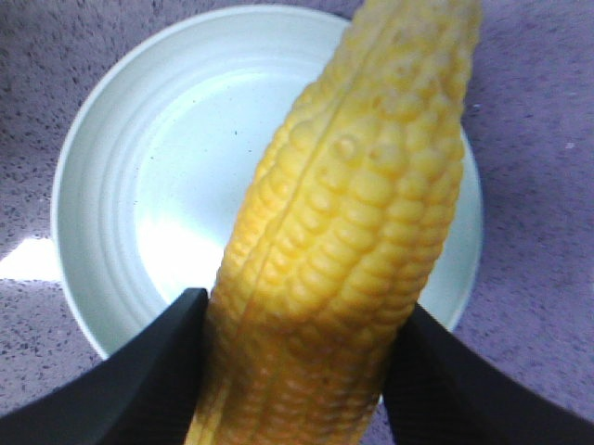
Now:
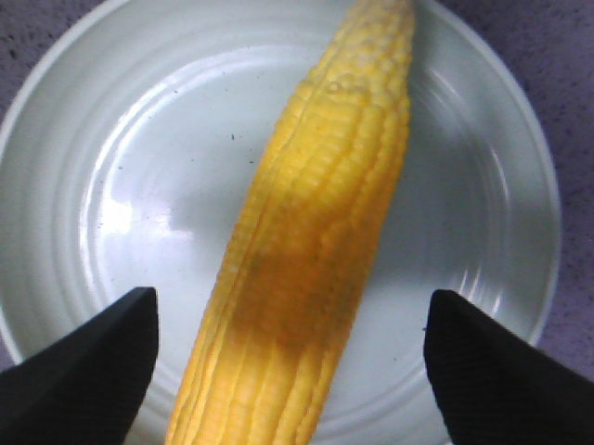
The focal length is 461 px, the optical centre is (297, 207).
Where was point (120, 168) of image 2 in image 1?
[151, 158]
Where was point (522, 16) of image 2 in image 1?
hidden
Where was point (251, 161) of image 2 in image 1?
[250, 151]
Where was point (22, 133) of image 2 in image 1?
[84, 129]
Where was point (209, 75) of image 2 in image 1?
[217, 87]
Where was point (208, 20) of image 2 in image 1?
[217, 48]
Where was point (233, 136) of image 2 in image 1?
[236, 132]
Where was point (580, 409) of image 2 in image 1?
on the gripper
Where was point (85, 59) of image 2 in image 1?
[130, 76]
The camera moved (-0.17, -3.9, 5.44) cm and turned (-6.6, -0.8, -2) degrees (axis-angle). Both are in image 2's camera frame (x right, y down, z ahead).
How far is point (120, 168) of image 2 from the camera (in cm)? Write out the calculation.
Match in image 1: (151, 158)
Lens distortion: small
With the camera's turn undone = (151, 158) rotated by (6.6, 0.8, 2) degrees = (158, 99)
Parallax in y = 99 - 168 = -69 px
Pixels from centre = 99 - 207 = -108 px
Depth = (focal length * move down - pixels from centre * move ahead) / parallax = (461 * (-3.9) - (-108) * 5.44) / (-69) = (-1797.9 - (-587.52)) / (-69) = -1210.38 / (-69) = 17.5 cm
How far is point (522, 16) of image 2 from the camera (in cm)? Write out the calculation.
Match in image 1: hidden, so can't triangulate
Estimated depth ≈ 17.7 cm
